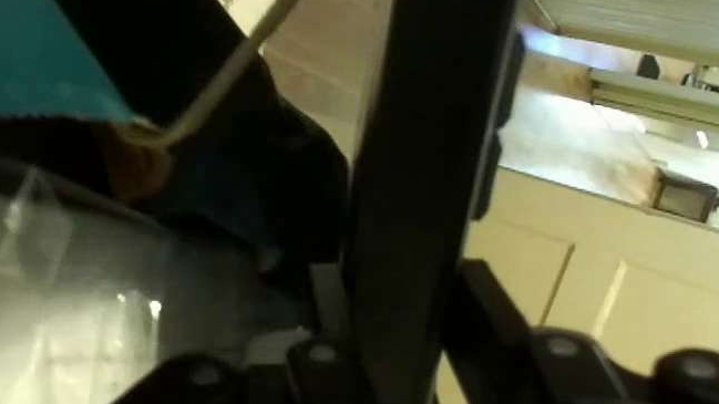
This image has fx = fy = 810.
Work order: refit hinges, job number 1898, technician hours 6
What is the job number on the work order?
Job number 1898

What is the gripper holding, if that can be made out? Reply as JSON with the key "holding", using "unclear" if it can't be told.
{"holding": "unclear"}

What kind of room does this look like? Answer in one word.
Kitchen

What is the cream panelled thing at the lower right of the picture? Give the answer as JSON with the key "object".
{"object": "cabinet doors"}

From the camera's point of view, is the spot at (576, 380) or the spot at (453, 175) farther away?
The spot at (453, 175)

